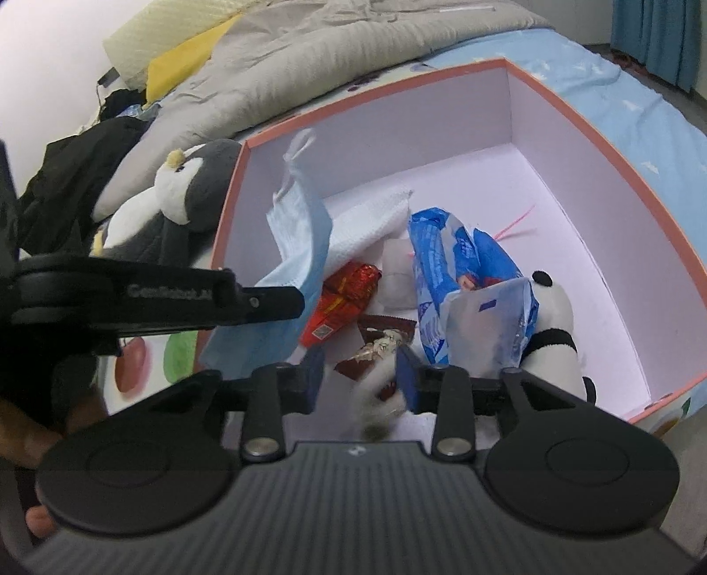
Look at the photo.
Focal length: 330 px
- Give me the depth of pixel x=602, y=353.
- That's 0.204 m.
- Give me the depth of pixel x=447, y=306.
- That's 0.138 m.
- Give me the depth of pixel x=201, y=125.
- That's 0.557 m.
